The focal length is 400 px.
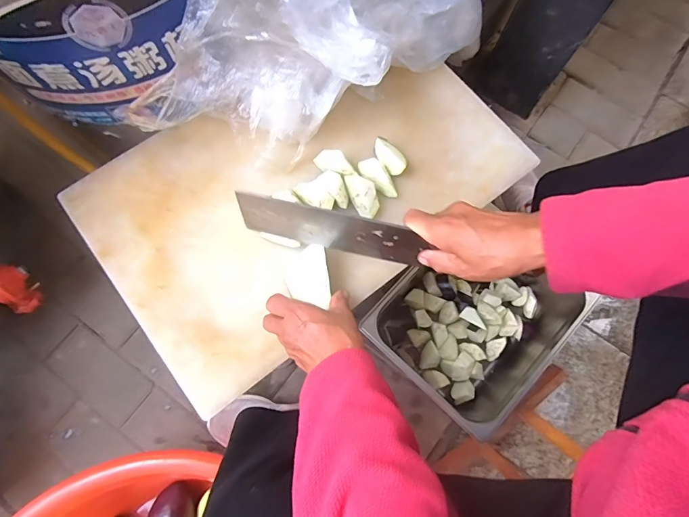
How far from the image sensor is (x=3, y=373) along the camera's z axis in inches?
30.00

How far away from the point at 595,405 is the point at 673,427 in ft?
2.076

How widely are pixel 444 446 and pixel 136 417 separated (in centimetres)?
57.6

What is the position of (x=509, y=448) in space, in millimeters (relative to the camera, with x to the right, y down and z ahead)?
(304, 351, 738)

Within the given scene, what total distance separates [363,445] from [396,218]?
1.011 feet

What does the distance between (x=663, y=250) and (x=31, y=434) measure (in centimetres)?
97.1

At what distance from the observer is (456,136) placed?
573 millimetres

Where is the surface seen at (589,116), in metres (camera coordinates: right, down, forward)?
(0.573, -0.333, 0.935)

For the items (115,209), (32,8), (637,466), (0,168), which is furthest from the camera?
(0,168)

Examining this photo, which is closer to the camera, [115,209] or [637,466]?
[637,466]

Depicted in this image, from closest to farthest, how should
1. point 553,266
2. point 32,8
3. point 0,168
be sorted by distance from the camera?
point 553,266 → point 32,8 → point 0,168

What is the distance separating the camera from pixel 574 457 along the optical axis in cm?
63.3

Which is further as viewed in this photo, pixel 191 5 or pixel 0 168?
pixel 0 168

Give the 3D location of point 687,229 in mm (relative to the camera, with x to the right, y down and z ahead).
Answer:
(235, -20, 274)

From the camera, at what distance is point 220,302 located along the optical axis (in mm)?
509

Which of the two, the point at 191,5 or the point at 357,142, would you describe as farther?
the point at 357,142

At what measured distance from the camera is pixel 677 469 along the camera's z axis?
0.207m

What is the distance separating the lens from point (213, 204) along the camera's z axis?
1.768 feet

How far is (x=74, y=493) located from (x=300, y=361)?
38.4 centimetres

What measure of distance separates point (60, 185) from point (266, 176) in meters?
0.608

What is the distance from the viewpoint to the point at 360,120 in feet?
1.829

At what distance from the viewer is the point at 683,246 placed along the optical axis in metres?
0.276

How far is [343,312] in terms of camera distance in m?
0.442
